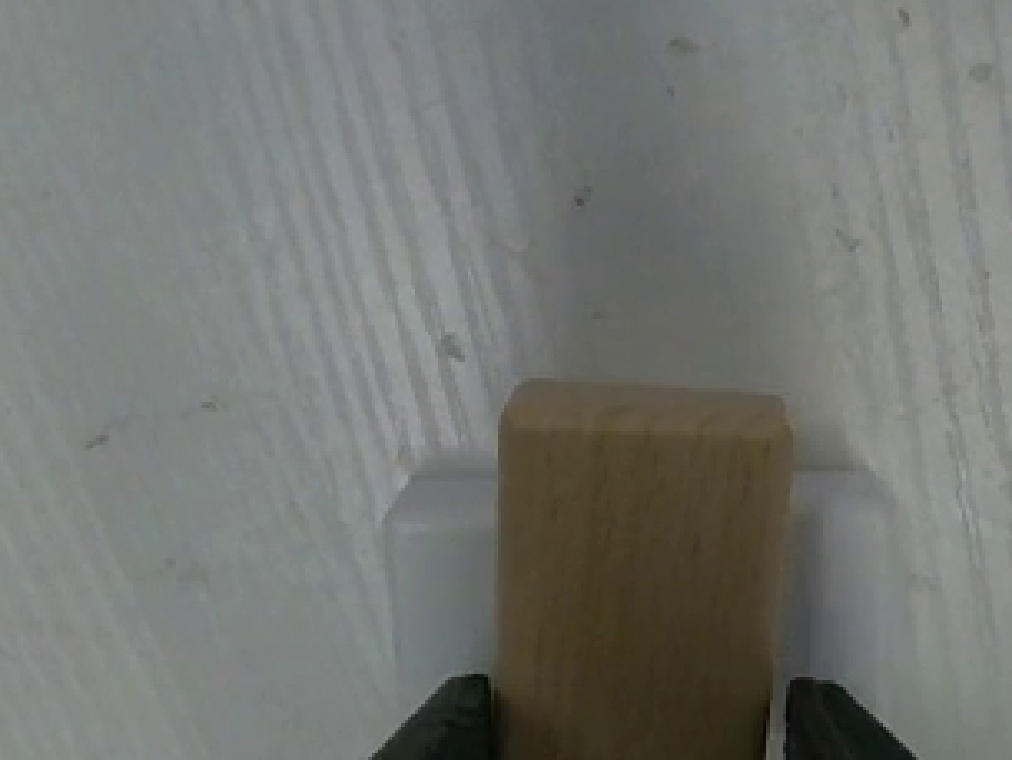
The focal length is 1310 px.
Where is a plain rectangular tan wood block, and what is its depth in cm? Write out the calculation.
Position in the image: (642, 499)
Edges: (500, 642), (775, 655)
Size in pixels = √((775 − 500)² + (655 − 642)²) = 275 px
Real size ≈ 2.9 cm
Distance from the camera = focal length × real size ÷ size in pixels = 1310 × 2.9 ÷ 275 = 13.8 cm
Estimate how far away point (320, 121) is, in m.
0.147
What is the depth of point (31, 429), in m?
0.159
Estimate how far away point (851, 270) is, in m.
0.151
